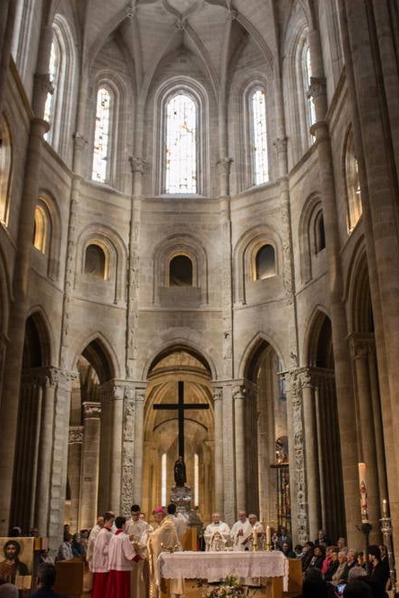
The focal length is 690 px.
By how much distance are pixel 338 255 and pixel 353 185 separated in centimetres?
206

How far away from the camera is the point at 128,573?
1292 centimetres

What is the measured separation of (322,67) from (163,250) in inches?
347

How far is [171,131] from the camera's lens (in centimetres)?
2855

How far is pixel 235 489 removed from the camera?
23.2 meters

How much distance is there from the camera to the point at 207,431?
1396 inches

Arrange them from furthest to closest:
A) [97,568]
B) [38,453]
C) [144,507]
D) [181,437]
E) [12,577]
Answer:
[144,507] > [181,437] > [38,453] > [97,568] > [12,577]

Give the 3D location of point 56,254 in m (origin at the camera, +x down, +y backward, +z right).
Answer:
(-1.52, -23.53, -4.87)

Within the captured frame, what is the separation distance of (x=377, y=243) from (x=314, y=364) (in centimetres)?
974

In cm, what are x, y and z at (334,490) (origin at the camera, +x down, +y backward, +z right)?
(596, -2135, 421)

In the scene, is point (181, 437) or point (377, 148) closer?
point (377, 148)

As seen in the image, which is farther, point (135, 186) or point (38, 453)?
point (135, 186)

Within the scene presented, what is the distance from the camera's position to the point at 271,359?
33.1m

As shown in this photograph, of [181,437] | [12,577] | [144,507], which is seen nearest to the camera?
[12,577]

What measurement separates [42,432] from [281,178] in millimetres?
12210

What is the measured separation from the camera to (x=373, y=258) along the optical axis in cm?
1412

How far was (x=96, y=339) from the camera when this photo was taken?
24.6 metres

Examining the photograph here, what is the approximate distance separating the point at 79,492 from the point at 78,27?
1914cm

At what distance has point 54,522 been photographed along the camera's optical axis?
69.0 feet

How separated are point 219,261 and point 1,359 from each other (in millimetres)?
10180

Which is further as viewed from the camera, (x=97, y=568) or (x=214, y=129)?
(x=214, y=129)

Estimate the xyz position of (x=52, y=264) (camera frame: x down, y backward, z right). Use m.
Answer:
(-1.18, -23.28, -4.94)

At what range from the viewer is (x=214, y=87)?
93.9 ft
